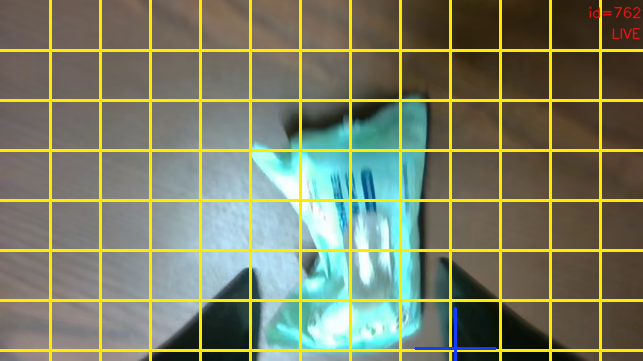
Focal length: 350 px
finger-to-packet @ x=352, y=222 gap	4.7 cm
